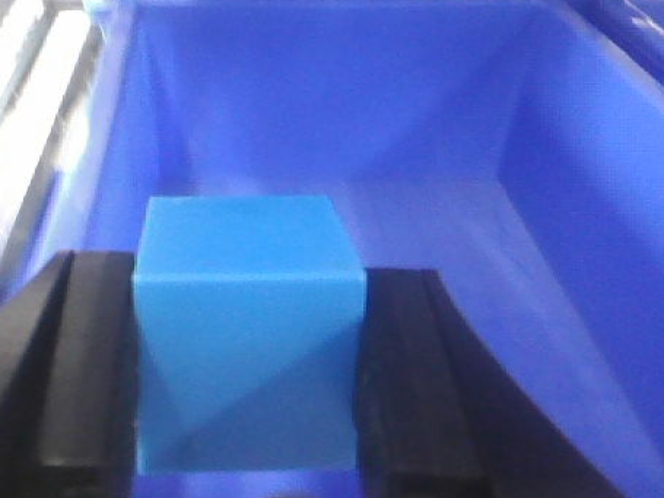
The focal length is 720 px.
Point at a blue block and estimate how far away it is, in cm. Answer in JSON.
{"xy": [250, 284], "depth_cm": 10.6}
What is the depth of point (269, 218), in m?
0.126
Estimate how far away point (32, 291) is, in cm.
10.2
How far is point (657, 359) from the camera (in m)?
0.424
